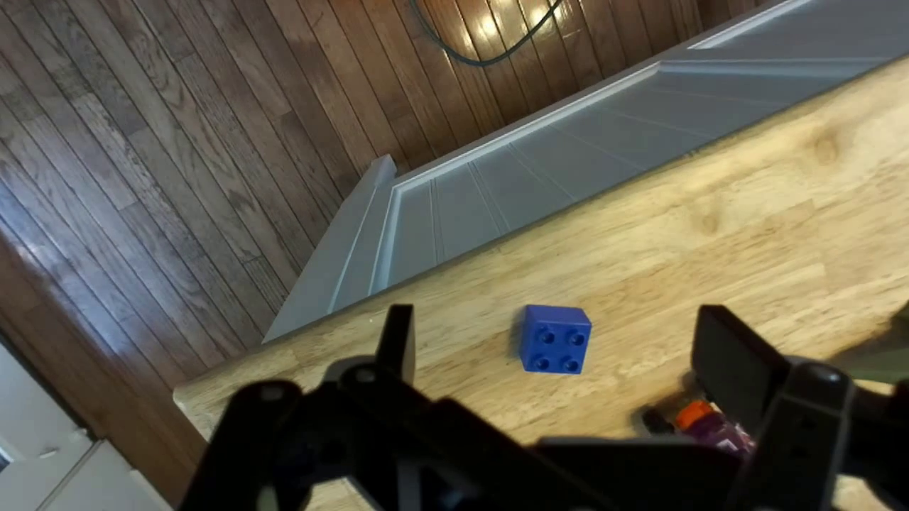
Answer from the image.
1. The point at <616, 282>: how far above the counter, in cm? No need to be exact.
Approximately 0 centimetres.
